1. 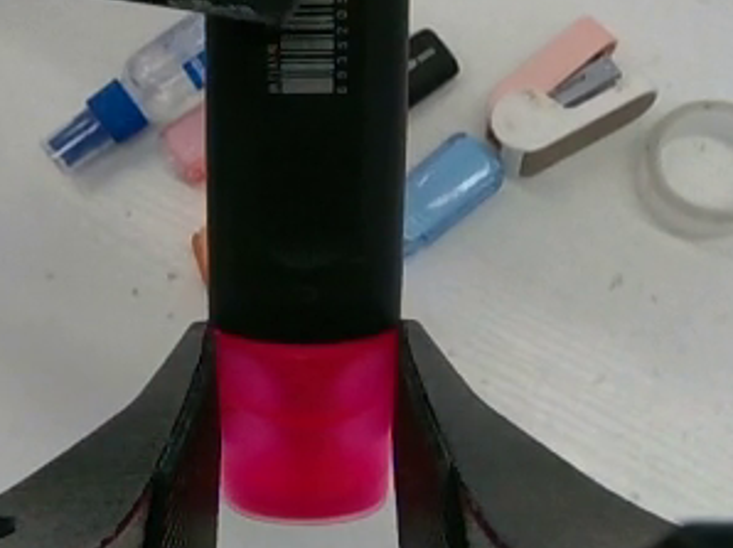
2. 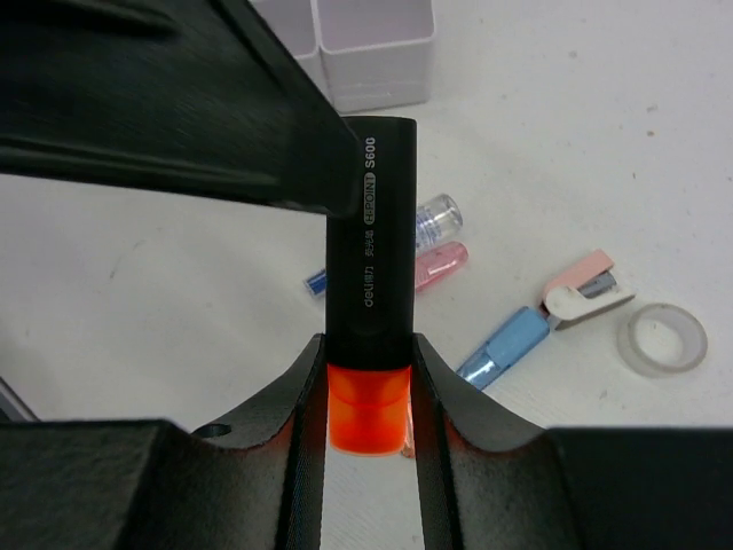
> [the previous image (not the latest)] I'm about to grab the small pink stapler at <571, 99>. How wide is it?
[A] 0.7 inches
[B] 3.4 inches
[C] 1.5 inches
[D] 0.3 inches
C
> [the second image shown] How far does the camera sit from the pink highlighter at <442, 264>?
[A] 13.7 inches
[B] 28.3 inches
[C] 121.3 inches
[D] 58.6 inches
A
